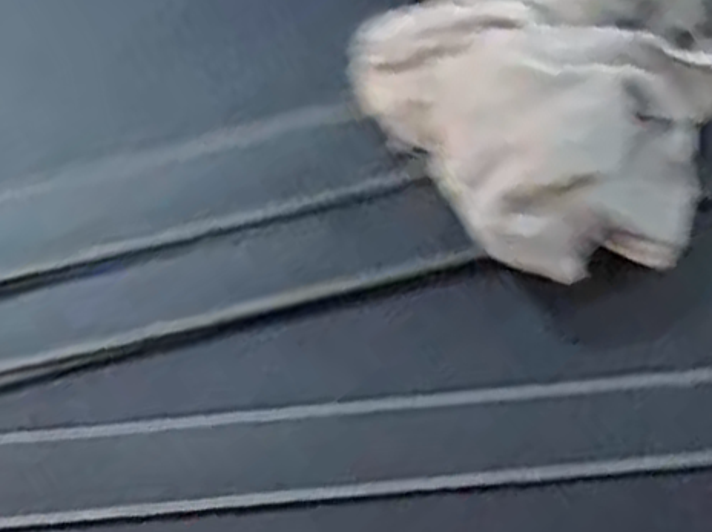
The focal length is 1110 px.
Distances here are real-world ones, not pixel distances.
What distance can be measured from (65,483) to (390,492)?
11.3cm

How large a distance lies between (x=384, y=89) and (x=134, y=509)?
17.0cm

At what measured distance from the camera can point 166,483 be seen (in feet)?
1.275

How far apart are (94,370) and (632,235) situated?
194 mm

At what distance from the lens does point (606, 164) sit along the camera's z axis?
34.8 centimetres

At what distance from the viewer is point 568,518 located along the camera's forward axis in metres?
0.371

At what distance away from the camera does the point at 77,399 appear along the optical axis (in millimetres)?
398

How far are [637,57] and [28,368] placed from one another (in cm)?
23.8

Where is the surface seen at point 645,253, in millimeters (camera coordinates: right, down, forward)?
(97, -4, 363)

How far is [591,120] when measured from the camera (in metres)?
0.340

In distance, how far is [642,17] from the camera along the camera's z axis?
0.361 meters

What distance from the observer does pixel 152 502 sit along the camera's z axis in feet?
1.279

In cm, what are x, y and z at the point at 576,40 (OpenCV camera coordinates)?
(6.7, -6.9, 33.5)

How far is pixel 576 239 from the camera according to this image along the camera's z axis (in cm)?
35.3

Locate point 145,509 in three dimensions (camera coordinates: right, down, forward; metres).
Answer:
(-0.072, 0.085, 0.390)

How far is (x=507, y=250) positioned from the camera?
351 mm

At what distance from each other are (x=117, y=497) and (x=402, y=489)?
99 mm
